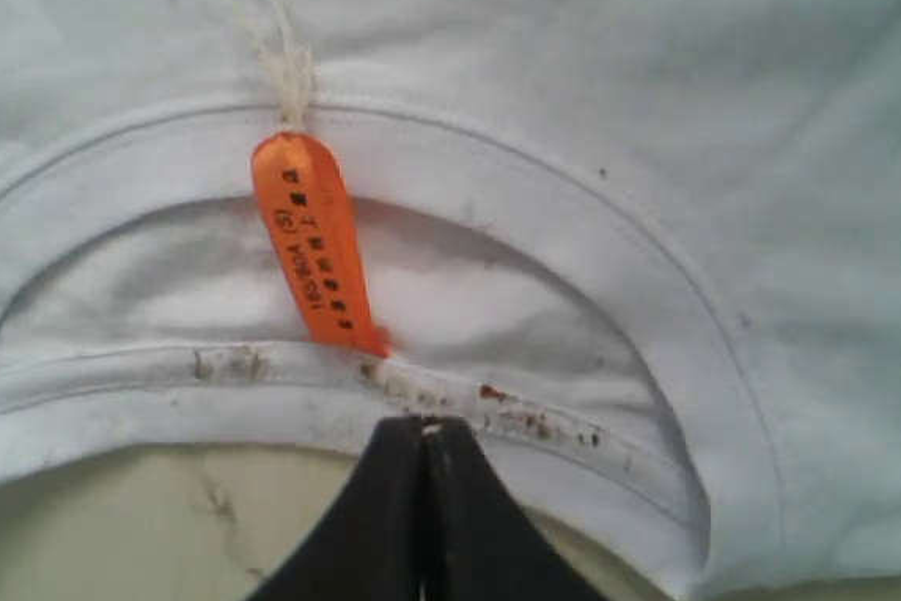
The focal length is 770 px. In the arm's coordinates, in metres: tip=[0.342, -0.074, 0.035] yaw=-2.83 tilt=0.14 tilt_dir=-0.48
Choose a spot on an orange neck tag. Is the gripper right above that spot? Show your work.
Orange neck tag: at (304, 202)
Spot straight below the gripper: (448, 360)
Gap right in the image ≈ -0.027 m
Gap up in the image ≈ 0.036 m
Image right, in the arm's axes = (cos(yaw), sin(yaw)) = (cos(-2.83), sin(-2.83)) = (-0.952, -0.307)
Image up, in the arm's axes = (-sin(yaw), cos(yaw)) = (0.307, -0.952)
Move = gap right · image right + gap up · image up = -0.027 · (-0.952, -0.307) + 0.036 · (0.307, -0.952) = (0.037, -0.026) m
Goal = tip + move = (0.342, -0.074) + (0.037, -0.026) = (0.379, -0.100) m
Distance to move = √(0.037² + (-0.026)²) = 0.045 m
Lined up (within 0.02 m)? 0.045 ≥ 0.02, so no
